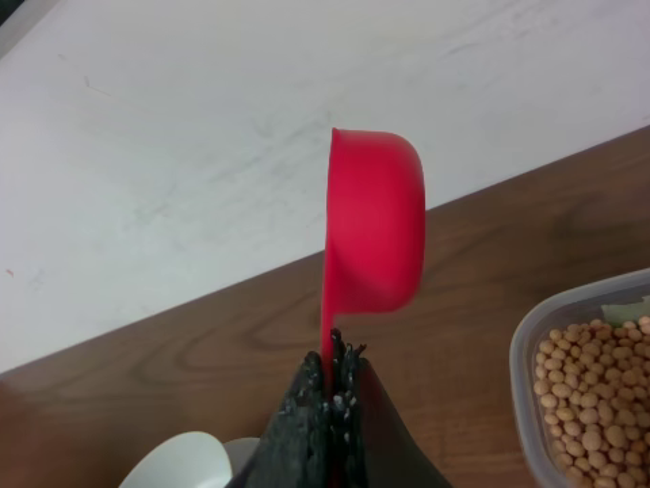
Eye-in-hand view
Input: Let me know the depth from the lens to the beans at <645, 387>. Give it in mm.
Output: 199 mm
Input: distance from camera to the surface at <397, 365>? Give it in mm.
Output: 355 mm
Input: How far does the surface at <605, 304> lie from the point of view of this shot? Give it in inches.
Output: 8.9 in
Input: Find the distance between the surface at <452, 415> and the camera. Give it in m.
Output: 0.300 m
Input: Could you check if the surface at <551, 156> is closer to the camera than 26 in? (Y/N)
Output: Y
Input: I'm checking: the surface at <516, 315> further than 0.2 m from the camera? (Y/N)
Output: Y
